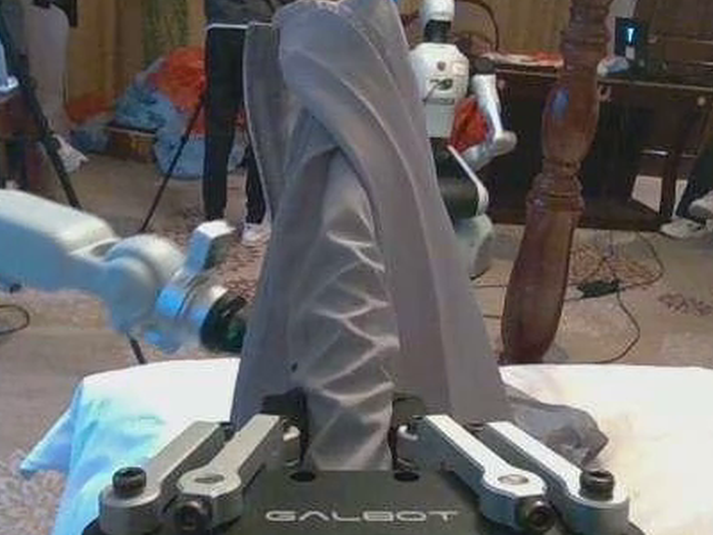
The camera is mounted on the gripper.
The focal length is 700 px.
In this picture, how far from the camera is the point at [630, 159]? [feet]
13.4
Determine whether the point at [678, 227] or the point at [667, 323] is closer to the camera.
point at [667, 323]
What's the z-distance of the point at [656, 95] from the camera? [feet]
11.8
